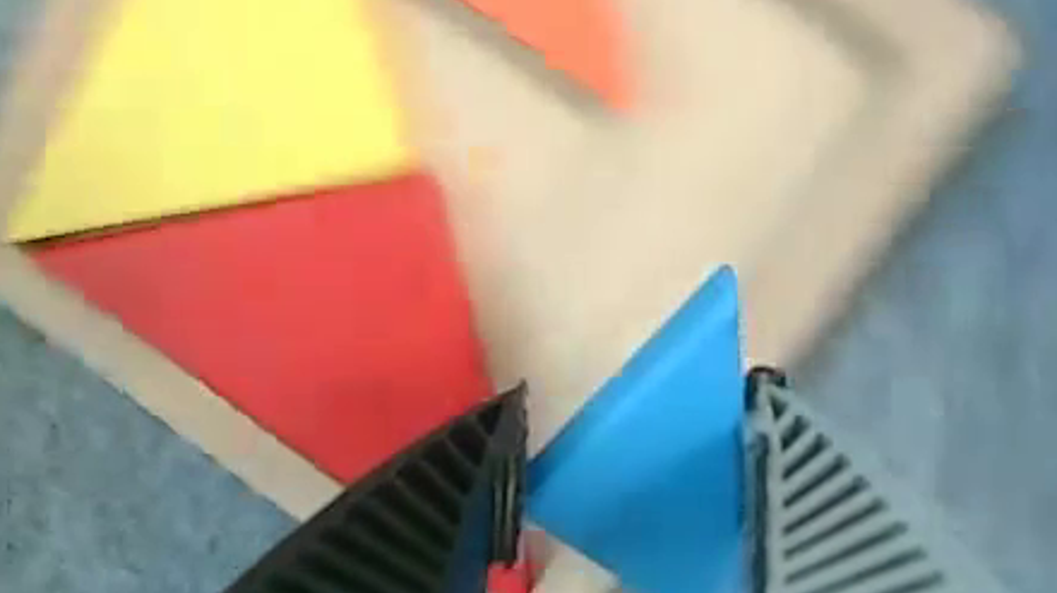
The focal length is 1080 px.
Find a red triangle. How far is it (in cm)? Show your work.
Position in the image: (320, 308)
Opposite edges: (240, 208), (283, 439)
Apparent size = sqrt((283 - 240)^2 + (439 - 208)^2) = 235 px
Actual size: about 3.8 cm
Depth = focal length * actual size / apparent size = 1080 * 3.8 / 235 = 17.5 cm
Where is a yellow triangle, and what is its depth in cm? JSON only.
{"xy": [234, 82], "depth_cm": 16.3}
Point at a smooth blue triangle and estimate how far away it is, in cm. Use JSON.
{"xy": [640, 483], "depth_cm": 12.2}
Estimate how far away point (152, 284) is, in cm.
17.3
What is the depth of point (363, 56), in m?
0.16
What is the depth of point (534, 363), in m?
0.17
